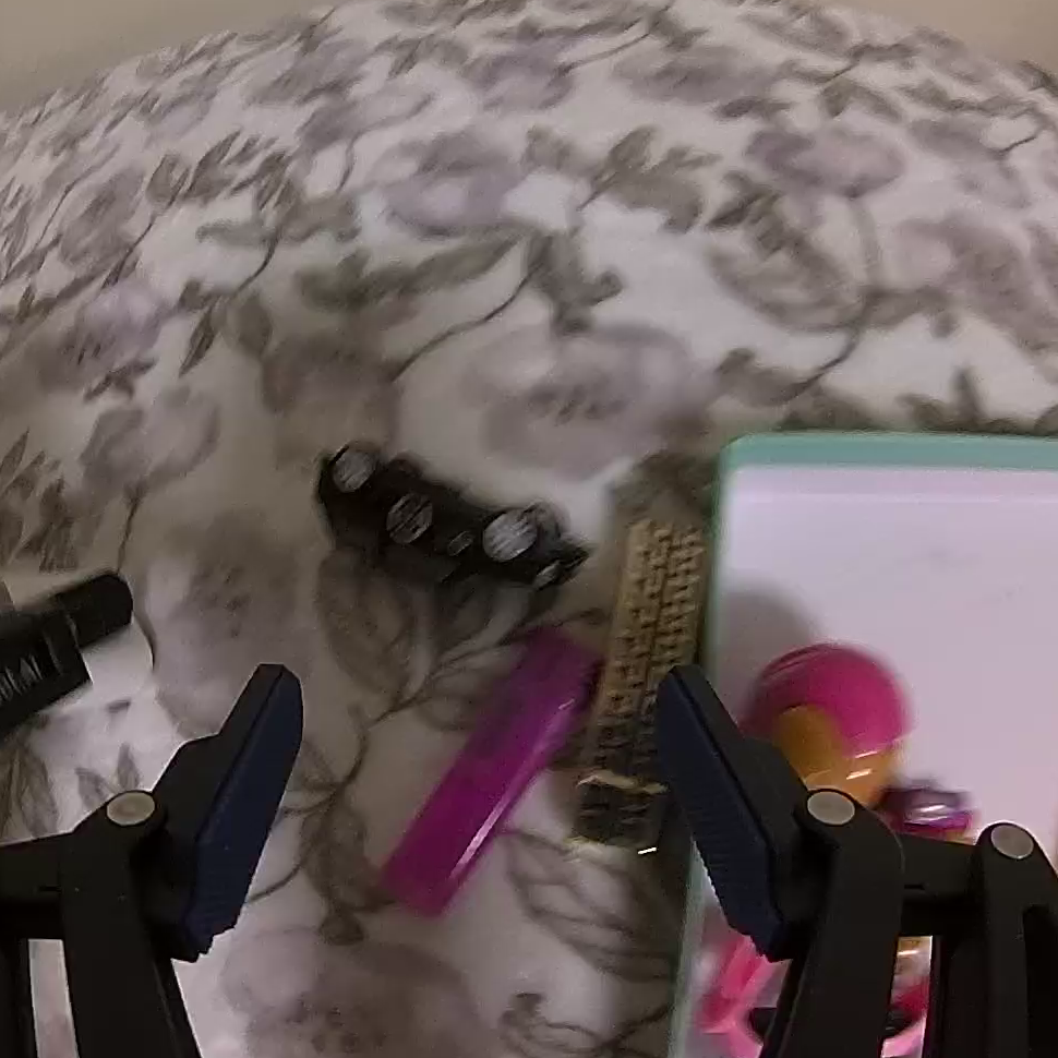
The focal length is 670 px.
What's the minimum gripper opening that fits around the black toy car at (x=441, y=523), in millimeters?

25 millimeters

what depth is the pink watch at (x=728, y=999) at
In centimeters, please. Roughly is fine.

10 centimeters

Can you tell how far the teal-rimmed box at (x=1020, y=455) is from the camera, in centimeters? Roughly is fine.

14 centimeters

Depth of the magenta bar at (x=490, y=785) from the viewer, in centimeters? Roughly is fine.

15 centimeters

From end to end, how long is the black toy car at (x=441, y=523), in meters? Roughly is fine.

0.07 meters

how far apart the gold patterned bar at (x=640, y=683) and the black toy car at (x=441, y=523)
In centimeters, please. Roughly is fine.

6 centimeters

